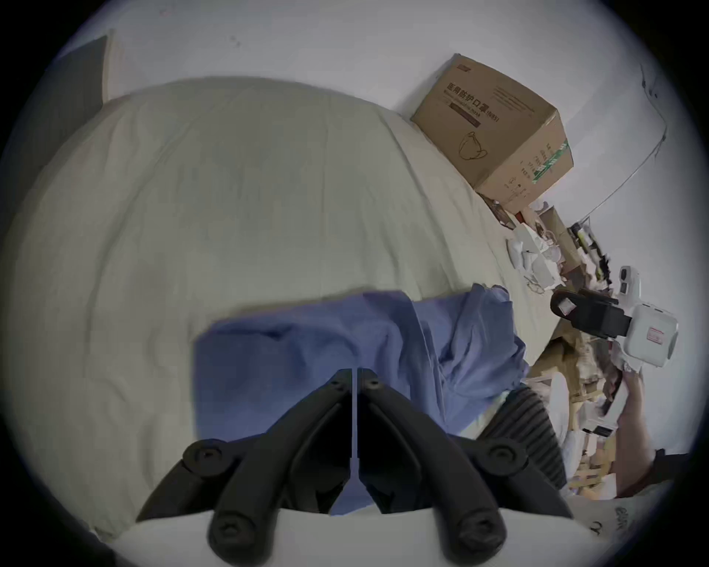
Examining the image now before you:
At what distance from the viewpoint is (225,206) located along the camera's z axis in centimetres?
20.0

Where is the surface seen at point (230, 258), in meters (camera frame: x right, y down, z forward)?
(-0.120, -0.025, 0.179)

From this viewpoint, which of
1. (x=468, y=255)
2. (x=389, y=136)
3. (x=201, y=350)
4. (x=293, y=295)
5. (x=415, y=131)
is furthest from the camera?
(x=415, y=131)

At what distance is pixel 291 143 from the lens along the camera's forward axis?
12.19 inches

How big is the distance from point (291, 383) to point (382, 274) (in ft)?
0.520

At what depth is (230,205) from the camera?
20.4 centimetres

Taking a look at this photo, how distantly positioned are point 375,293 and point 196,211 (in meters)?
0.223

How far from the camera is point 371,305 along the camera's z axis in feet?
0.707

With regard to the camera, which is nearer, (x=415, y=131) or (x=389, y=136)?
(x=389, y=136)

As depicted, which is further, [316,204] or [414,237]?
[414,237]

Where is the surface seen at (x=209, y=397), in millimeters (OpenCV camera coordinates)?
(-112, 87, 121)

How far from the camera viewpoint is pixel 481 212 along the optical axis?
1.856 ft

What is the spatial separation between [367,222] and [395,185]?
151 millimetres

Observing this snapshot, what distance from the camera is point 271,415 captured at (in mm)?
136

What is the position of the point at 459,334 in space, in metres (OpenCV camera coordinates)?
(0.132, 0.064, 0.239)

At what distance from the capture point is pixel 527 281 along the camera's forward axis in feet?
1.754

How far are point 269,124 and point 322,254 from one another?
329mm

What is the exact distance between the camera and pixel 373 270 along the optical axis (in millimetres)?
247

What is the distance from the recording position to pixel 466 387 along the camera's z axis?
22.0cm

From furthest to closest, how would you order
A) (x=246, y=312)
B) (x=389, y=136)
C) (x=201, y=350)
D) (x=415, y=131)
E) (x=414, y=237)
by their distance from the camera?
(x=415, y=131)
(x=389, y=136)
(x=414, y=237)
(x=246, y=312)
(x=201, y=350)

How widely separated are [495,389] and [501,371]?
28 millimetres

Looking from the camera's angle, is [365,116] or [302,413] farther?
[365,116]

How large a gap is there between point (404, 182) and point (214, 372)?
0.440m
